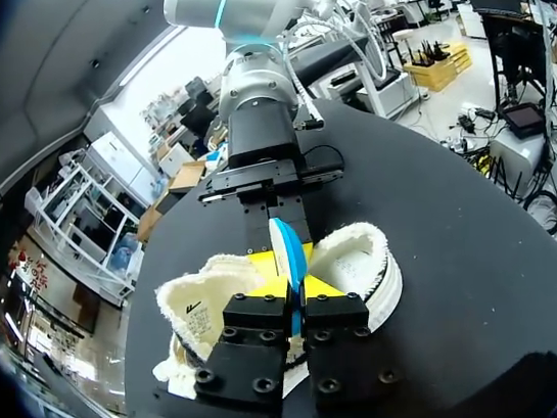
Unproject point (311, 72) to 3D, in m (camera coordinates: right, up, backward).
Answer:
(0.161, 0.726, -0.971)

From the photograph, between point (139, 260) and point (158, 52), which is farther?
point (158, 52)

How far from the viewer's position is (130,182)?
330.2 cm

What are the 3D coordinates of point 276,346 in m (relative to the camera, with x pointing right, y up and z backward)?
(-0.002, -0.050, -0.067)

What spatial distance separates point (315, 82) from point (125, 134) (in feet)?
14.345

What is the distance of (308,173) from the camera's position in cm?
18.7

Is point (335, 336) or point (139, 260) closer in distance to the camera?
point (335, 336)

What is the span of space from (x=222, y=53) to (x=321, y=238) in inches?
188.94

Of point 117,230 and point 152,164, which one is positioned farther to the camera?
point 152,164

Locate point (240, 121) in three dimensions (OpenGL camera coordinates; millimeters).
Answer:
(-38, 84, -194)

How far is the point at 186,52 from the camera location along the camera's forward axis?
3350 millimetres

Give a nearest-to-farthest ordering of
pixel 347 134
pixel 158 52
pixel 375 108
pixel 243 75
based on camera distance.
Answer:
pixel 243 75 → pixel 347 134 → pixel 375 108 → pixel 158 52

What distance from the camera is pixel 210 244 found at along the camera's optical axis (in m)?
0.353

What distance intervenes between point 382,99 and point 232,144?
156.4 centimetres

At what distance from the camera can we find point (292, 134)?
0.598ft

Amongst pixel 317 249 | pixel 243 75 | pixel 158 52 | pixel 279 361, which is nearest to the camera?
pixel 279 361

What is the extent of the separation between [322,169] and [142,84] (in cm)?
525.7

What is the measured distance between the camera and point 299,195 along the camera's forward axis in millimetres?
180

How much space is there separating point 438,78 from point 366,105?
86.0 cm

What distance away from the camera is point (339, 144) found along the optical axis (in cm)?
31.5

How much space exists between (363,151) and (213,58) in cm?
472.1

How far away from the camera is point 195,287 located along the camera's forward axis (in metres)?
0.122

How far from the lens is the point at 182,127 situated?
394.4 centimetres
